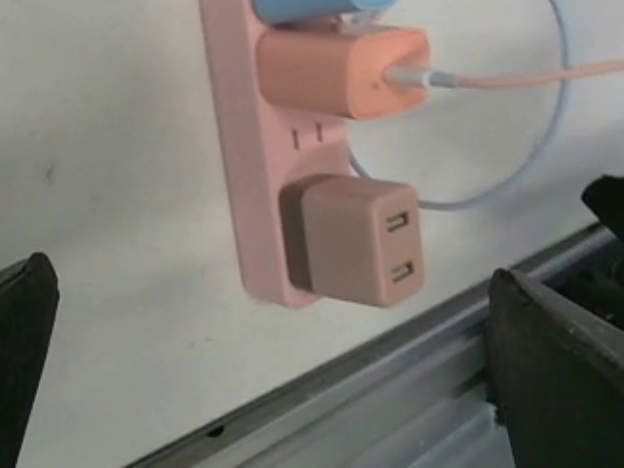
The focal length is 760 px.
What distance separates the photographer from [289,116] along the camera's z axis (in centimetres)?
27.6

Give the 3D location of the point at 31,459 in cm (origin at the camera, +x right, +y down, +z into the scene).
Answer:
(-9.2, 7.4, 24.8)

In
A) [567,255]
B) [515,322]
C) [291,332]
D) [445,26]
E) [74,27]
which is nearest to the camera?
[515,322]

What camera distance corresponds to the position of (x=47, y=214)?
241 millimetres

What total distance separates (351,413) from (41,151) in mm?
200

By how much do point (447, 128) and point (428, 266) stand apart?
0.241 feet

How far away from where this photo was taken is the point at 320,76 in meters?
0.244

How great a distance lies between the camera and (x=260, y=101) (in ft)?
0.877

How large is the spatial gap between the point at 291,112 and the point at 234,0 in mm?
45

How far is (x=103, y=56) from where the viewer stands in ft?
0.814

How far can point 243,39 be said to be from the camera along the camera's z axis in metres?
0.263

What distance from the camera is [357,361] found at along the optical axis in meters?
0.368

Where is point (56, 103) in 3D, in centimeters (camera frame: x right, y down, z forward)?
(-8.2, -4.2, 23.9)

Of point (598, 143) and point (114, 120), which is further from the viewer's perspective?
point (598, 143)

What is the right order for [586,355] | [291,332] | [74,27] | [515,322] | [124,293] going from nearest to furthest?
1. [586,355]
2. [515,322]
3. [74,27]
4. [124,293]
5. [291,332]

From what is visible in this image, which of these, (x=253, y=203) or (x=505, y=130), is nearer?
(x=253, y=203)

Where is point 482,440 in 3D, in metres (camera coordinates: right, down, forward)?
(0.101, 0.121, 0.454)

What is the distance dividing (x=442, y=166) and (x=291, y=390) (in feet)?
0.466

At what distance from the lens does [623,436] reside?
0.091 meters

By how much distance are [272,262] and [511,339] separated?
0.163m

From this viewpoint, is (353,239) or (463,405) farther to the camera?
(463,405)

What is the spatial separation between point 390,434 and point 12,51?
0.262m

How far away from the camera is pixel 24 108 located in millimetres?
231
